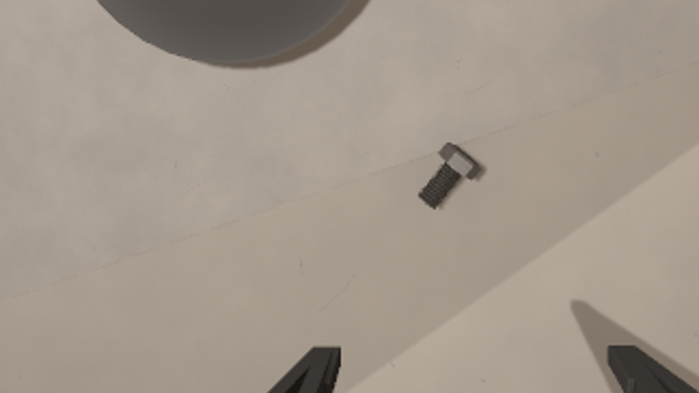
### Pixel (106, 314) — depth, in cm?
approximately 48.8 cm

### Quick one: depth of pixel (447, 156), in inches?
approximately 15.9 in

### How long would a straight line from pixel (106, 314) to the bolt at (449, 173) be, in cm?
approximately 26.6 cm

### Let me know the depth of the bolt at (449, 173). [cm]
approximately 41.0 cm

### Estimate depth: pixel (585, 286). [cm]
approximately 43.2 cm

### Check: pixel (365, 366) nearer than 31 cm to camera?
nope

